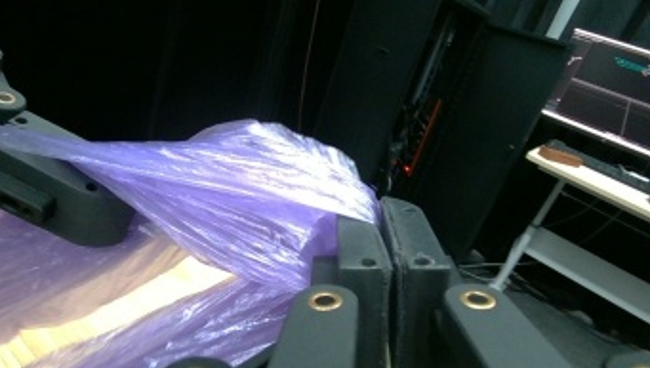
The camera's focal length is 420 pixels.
Work out how far the point at (111, 126) is from the point at (580, 92). In meters, please. Roughly is fine. Number only.
1.7
Work out how far the point at (511, 115) is from the point at (544, 307). In meters, please. Roughly is fine. Number only.
1.0
Work out how far the point at (353, 71) is from the point at (405, 338). In meters, please. Roughly is fine. Number only.
1.6
Which of the point at (544, 307) and the point at (542, 52) is at the front, depth-wise?
point at (542, 52)
